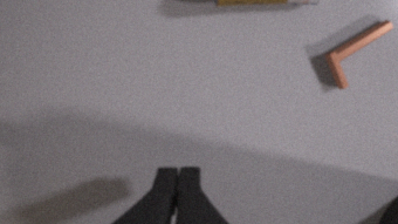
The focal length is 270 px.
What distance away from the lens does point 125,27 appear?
0.121 meters

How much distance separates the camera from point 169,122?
13.2 centimetres

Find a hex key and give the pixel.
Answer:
(352, 47)

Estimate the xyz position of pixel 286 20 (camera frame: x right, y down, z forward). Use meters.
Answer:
(0.043, -0.046, 0.125)

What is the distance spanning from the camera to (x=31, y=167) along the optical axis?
5.20 inches

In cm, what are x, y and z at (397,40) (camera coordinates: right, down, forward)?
(12.0, -4.6, 13.0)

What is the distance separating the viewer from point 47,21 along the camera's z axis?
0.116 m

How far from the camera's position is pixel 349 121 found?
139 millimetres

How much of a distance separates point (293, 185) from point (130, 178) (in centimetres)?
9.2

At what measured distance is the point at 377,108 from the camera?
13.9 cm

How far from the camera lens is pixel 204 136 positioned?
0.135m

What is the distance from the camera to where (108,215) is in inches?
5.58
